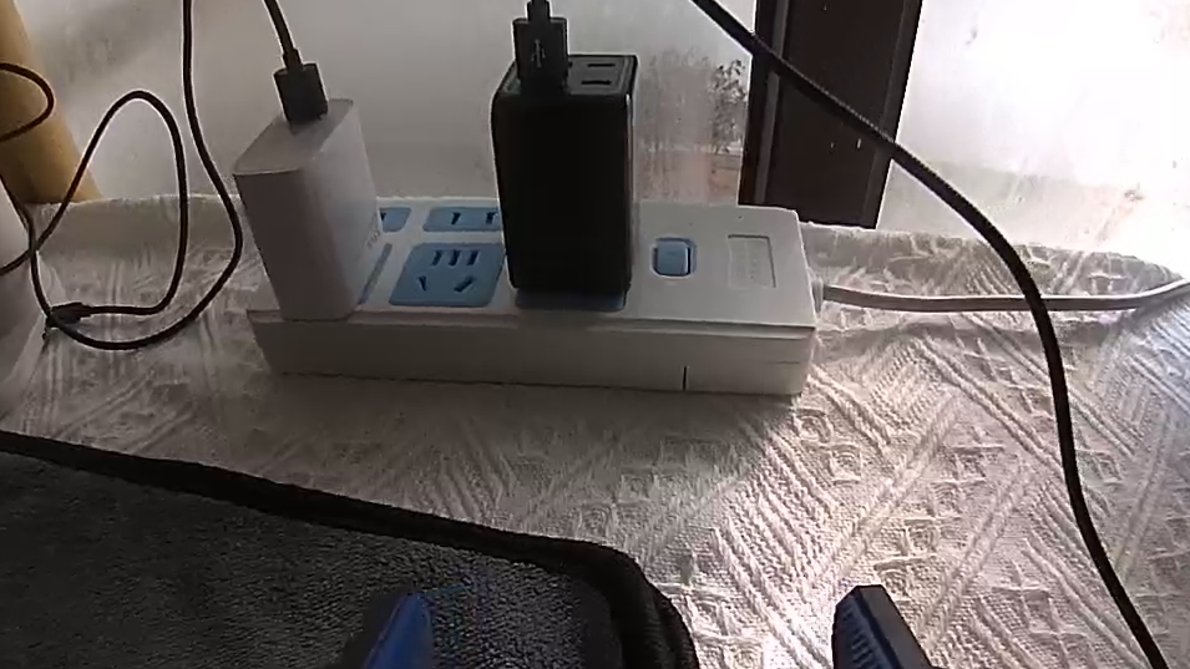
1. Using the usual image convention with the origin at the top-left corner, which has a greater row index: the white power strip or the black charger at column 562, row 111?
the white power strip
2. Going straight to the black charger at column 562, row 111 from the white charger at column 305, row 178, does the wrist move toward the image's right or left side?
right
3. From the camera's angle, does the white charger at column 305, row 178 head right if it's pushed at the black charger at column 562, row 111?
yes
